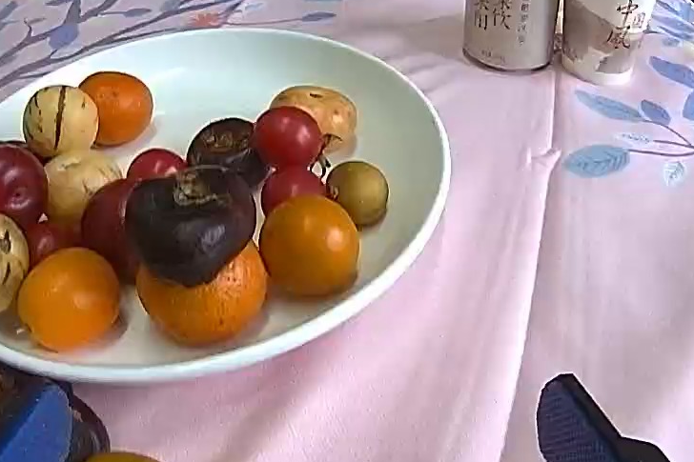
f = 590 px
**Which is further off, the white plate @ x=204, y=73 or the red tomato @ x=289, y=138?**
white plate

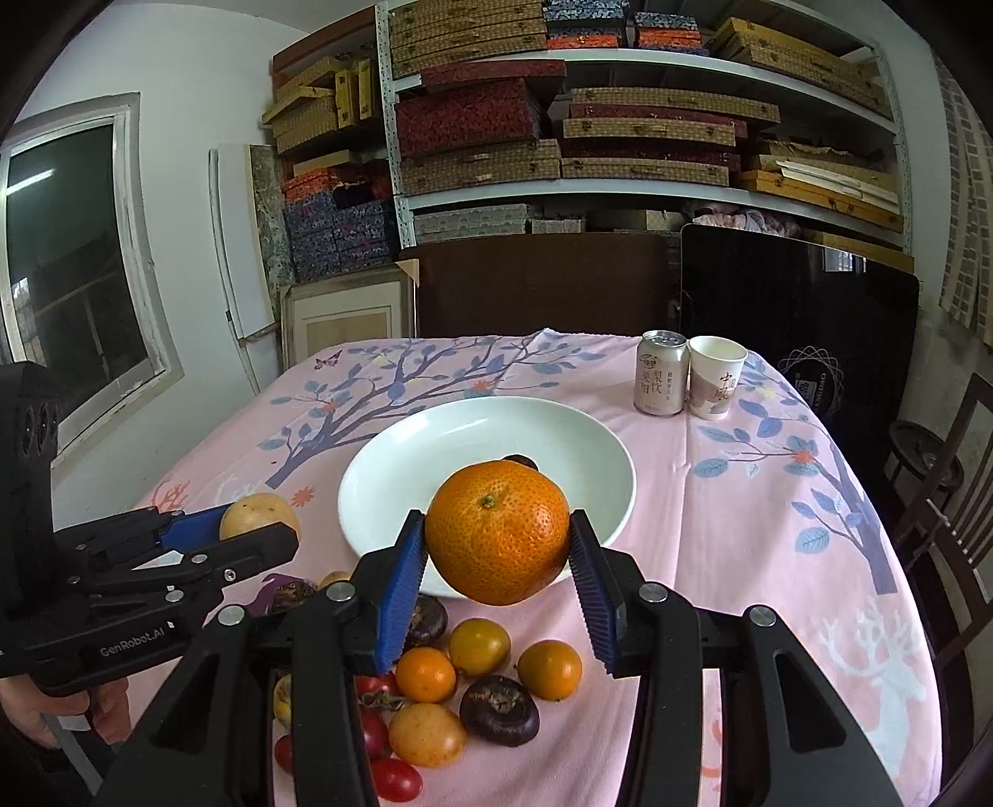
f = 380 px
**Which is further off, the white plate @ x=398, y=472 or the tan round fruit @ x=256, y=511?**
white plate

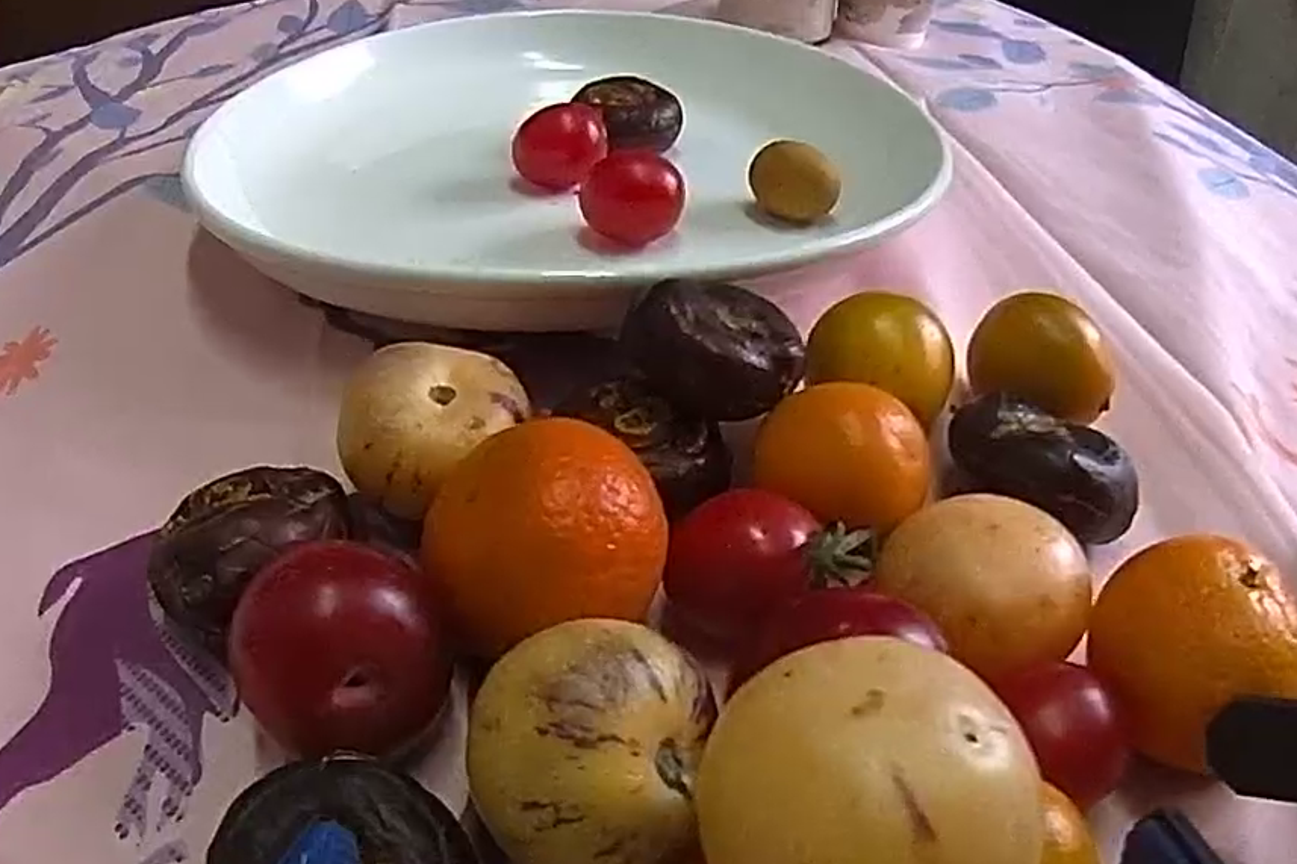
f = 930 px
**Which is further off, the white plate @ x=360, y=176 or the dark brown fruit @ x=715, y=347?**
white plate

